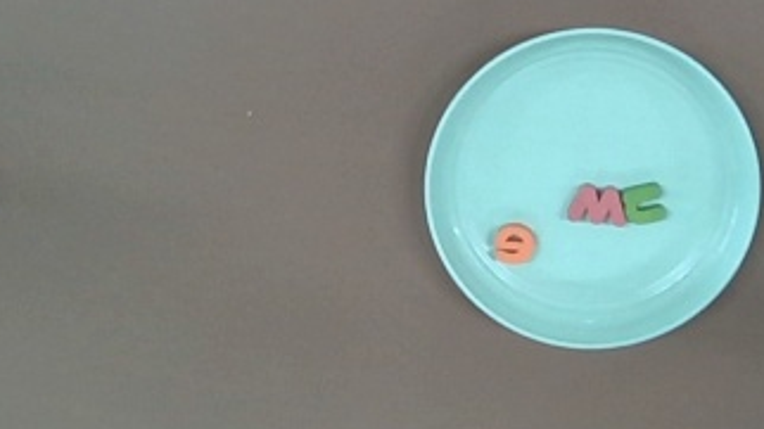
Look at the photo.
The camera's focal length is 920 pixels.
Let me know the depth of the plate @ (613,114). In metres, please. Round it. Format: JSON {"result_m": 0.55}
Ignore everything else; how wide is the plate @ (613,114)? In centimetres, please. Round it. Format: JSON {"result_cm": 20}
